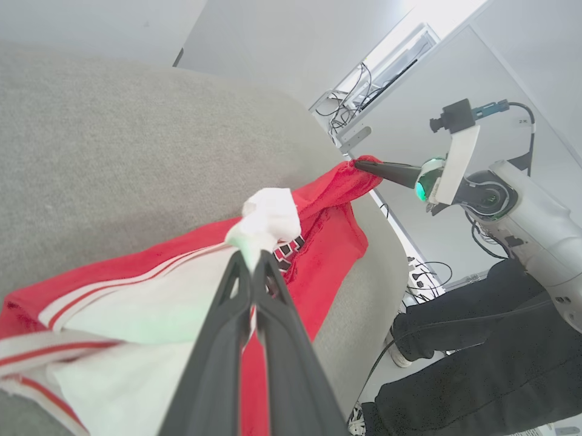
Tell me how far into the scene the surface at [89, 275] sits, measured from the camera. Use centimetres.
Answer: 17.9 centimetres
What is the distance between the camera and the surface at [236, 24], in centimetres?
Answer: 57.2 centimetres
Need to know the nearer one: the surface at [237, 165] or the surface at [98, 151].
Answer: The surface at [98, 151]
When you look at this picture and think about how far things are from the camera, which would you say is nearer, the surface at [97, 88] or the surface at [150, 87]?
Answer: The surface at [97, 88]
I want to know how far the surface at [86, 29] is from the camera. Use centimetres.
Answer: 40.9 centimetres
